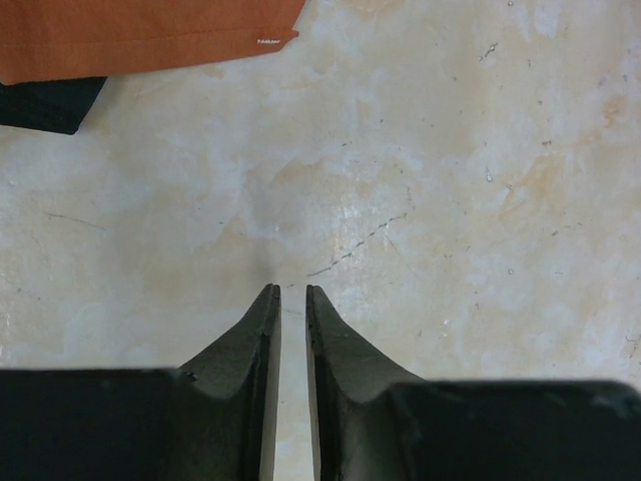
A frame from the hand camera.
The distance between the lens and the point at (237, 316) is 16.9 cm.
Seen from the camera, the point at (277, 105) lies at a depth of 16.1 cm.
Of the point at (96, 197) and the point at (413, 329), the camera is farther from the point at (413, 329).
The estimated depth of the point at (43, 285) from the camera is 14.5 cm.
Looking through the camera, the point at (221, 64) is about 15.3 cm away.
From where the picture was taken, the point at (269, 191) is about 16.5 cm away.
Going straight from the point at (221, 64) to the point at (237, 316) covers 9.4 cm.
